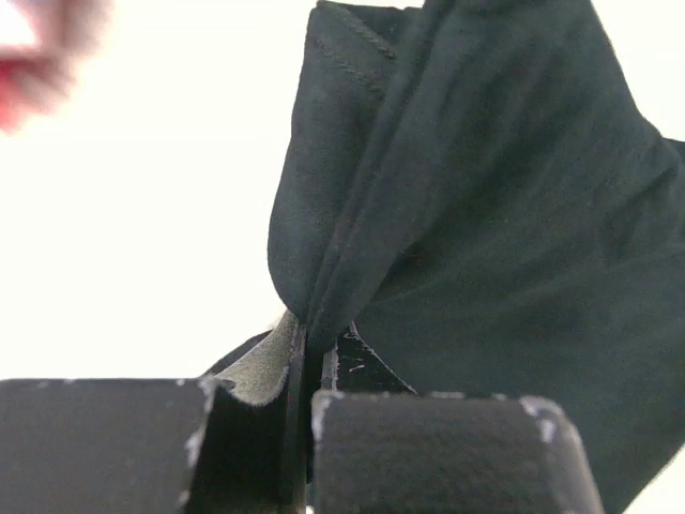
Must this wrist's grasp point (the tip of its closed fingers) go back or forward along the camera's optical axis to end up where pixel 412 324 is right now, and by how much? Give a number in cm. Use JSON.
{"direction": "forward", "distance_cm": 4.0}

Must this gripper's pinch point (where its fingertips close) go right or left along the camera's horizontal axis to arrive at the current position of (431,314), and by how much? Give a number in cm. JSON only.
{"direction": "right", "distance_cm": 4.7}

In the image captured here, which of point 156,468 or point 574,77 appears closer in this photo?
point 156,468

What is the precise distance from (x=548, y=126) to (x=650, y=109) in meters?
0.068

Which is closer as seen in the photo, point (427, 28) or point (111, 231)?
point (427, 28)

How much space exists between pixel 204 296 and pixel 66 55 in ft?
0.460

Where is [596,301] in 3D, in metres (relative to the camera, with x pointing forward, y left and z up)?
(0.212, -0.130, -0.021)

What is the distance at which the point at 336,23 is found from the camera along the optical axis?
0.175 meters

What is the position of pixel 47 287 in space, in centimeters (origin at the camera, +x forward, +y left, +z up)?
(24.2, 17.1, -1.6)

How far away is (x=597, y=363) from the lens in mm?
223

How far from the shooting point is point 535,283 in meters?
0.198

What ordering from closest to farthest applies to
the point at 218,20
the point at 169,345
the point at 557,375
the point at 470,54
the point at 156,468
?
1. the point at 156,468
2. the point at 470,54
3. the point at 218,20
4. the point at 557,375
5. the point at 169,345

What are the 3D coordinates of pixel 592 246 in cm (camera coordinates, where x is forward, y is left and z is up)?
(19.8, -12.0, 0.6)

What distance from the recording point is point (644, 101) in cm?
19.4

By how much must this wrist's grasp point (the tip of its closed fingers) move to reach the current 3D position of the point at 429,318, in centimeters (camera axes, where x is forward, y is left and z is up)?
(4.1, -4.6, -0.9)

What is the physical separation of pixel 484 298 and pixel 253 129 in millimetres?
140

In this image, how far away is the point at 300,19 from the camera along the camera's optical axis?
19.6 centimetres

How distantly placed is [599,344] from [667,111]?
4.65 inches

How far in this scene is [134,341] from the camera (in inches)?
9.70

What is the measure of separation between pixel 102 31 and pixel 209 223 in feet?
0.347

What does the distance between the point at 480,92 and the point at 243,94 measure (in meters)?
0.113

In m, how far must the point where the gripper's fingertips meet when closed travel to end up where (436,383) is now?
0.087

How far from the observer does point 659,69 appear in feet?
0.624

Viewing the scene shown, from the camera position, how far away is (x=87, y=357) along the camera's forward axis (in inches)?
9.92

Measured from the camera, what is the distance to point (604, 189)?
0.188 metres

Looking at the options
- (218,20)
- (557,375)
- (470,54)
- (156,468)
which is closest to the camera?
(156,468)

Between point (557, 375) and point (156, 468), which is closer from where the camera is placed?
point (156, 468)
